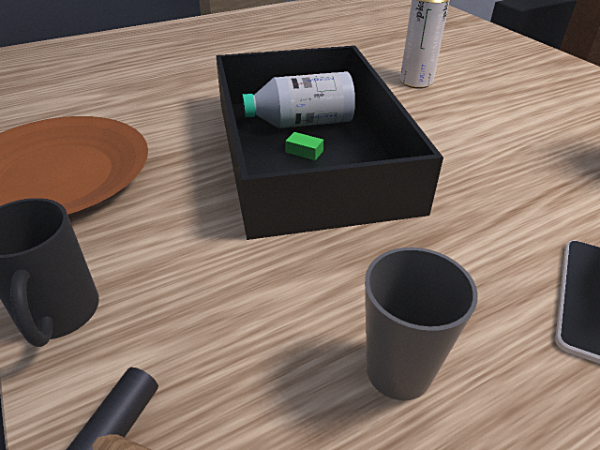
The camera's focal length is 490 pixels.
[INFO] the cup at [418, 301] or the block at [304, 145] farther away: block
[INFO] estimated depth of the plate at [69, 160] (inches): 23.7
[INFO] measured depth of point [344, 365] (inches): 15.4
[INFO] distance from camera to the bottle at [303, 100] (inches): 24.6
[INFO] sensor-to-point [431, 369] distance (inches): 13.3
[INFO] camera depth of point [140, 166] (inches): 22.2
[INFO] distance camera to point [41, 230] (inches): 16.3
